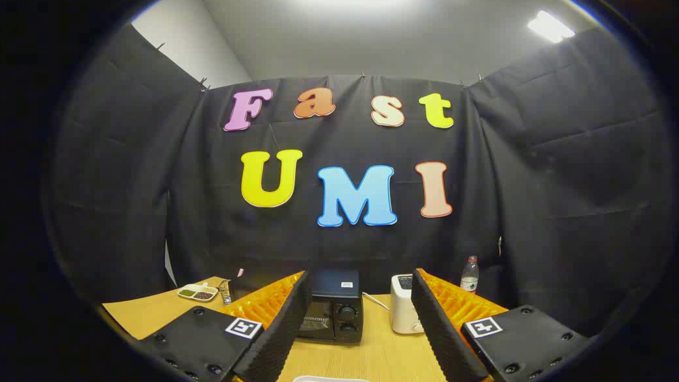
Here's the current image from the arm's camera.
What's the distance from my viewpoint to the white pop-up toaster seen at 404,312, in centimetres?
42.9
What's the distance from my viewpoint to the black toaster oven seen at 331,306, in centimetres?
40.0
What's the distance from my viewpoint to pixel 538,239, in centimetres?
52.2
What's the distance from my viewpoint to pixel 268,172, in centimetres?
98.5
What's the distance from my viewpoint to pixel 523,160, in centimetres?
65.0
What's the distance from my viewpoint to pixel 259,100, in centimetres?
107.7
